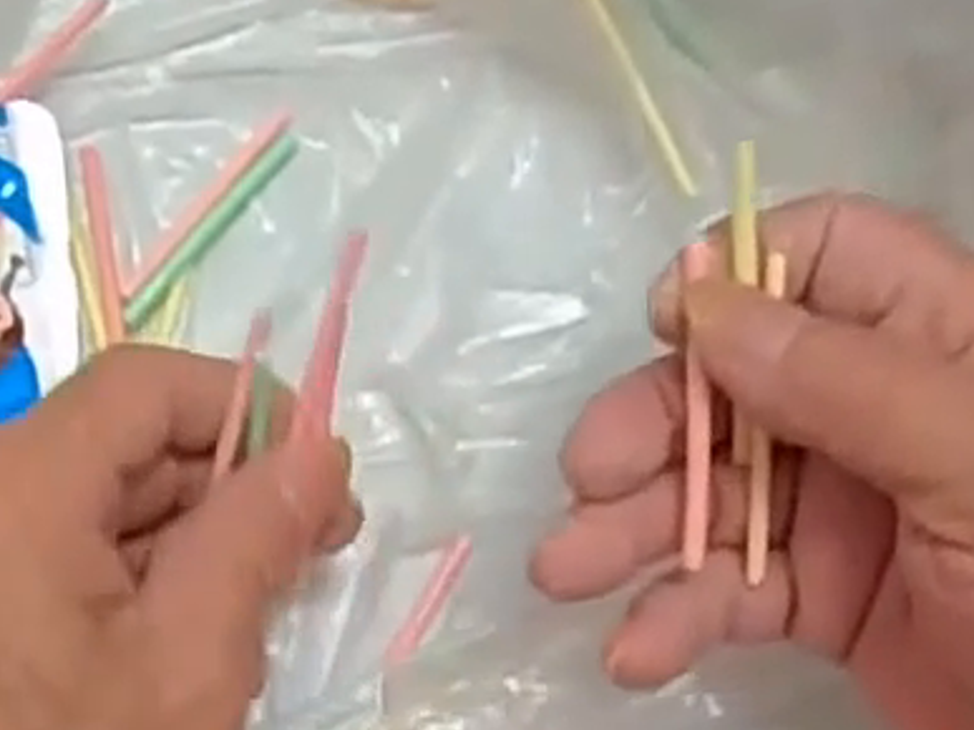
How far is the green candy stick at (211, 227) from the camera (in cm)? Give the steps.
Opposite edges: (289, 126), (124, 320)
Actual size ~ 5.9 cm
Apparent size = sqrt((289 - 124)**2 + (320 - 126)**2) = 255 px
Focal length ~ 1650 px
Distance = focal length * actual size / apparent size = 1650 * 5.9 / 255 = 38.2 cm
